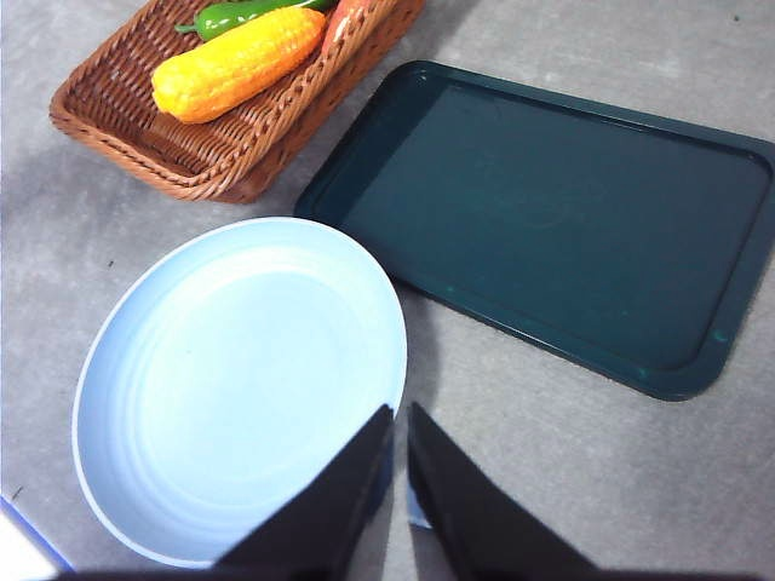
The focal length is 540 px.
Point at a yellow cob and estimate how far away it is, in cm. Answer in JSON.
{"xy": [237, 62], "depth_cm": 38.9}
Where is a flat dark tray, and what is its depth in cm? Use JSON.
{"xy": [558, 219], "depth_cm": 31.7}
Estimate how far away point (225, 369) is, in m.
0.331
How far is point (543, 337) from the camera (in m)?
0.286
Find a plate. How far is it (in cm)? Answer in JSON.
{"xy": [242, 387], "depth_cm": 32.2}
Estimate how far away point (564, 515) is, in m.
0.253
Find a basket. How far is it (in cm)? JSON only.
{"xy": [181, 151], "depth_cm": 40.7}
